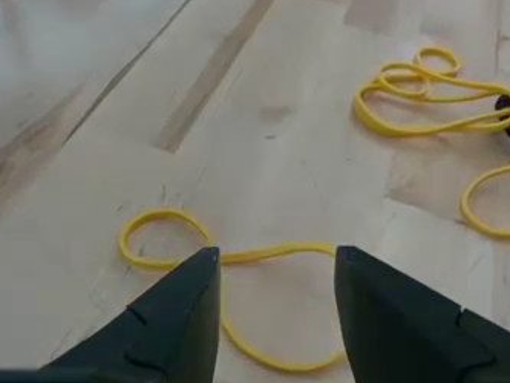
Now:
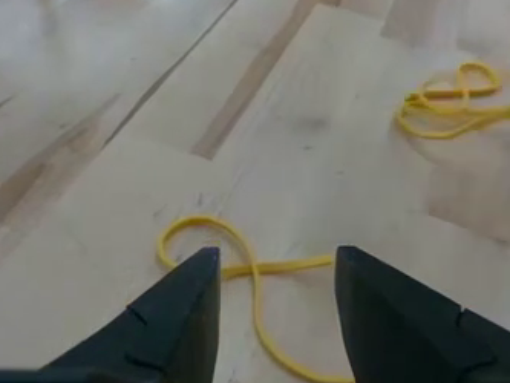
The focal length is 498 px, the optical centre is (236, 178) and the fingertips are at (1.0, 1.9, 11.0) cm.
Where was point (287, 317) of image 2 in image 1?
[248, 306]
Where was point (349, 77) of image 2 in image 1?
[312, 64]
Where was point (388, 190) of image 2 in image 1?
[350, 177]
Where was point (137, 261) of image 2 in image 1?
[98, 256]
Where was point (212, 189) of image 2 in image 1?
[175, 182]
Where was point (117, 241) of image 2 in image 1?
[79, 238]
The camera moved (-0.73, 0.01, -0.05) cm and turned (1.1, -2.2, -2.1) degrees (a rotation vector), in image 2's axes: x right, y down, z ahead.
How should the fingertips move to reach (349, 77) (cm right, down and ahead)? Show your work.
Match in image 1: (312, 64)
Lens distortion: small
Without the rotation = (312, 64) rotated by (-1.1, 2.2, 2.1) degrees = (335, 76)
Disparity in x = 335 - 349 = -14 px
Pixels from centre = 335 - 236 = 99 px
Depth = (focal length * move right - pixels from centre * move ahead) / disparity = (498 * (-0.73) - 99 * (-0.05)) / (-14) = (-363.54 - (-4.95)) / (-14) = -358.59 / (-14) = 25.6 cm
Right of the camera = (x - centre x) * depth / focal length = (349 - 236) * 25.6 / 498 = 5.8 cm
Down from the camera = (y - centre y) * depth / focal length = (77 - 178) * 25.6 / 498 = -5.2 cm
Offset = (right, down, depth) - fingertips = (5.8, -5.2, 25.6) - (1.0, 1.9, 11.0) = (4.8, -7.1, 14.6) cm
Between the fingers? no
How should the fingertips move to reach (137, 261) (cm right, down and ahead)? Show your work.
Match in image 1: (98, 256)
Lens distortion: small
Without the rotation = (98, 256) rotated by (-1.1, 2.2, 2.1) degrees = (115, 260)
Disparity in x = 115 - 137 = -22 px
Pixels from centre = 115 - 236 = -121 px
Depth = (focal length * move right - pixels from centre * move ahead) / disparity = (498 * (-0.73) - (-121) * (-0.05)) / (-22) = (-363.54 - 6.05) / (-22) = -369.59 / (-22) = 16.8 cm
Right of the camera = (x - centre x) * depth / focal length = (137 - 236) * 16.8 / 498 = -3.3 cm
Down from the camera = (y - centre y) * depth / focal length = (261 - 178) * 16.8 / 498 = 2.8 cm
Offset = (right, down, depth) - fingertips = (-3.3, 2.8, 16.8) - (1.0, 1.9, 11.0) = (-4.3, 0.9, 5.8) cm
Between the fingers? no
